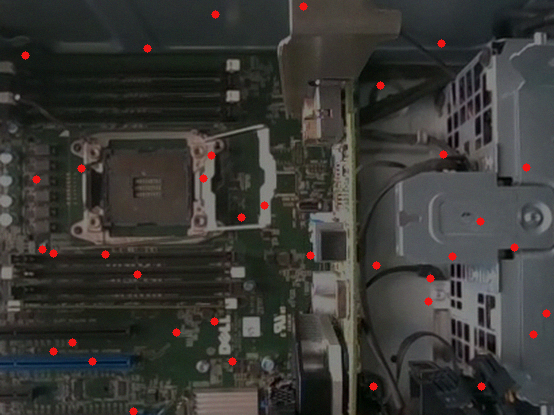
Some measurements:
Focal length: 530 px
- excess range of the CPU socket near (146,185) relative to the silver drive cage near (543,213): 85 mm
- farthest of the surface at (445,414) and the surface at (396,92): the surface at (396,92)
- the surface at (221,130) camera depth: 364 mm
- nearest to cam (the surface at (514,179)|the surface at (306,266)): the surface at (514,179)
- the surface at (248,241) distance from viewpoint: 359 mm
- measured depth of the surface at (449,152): 357 mm
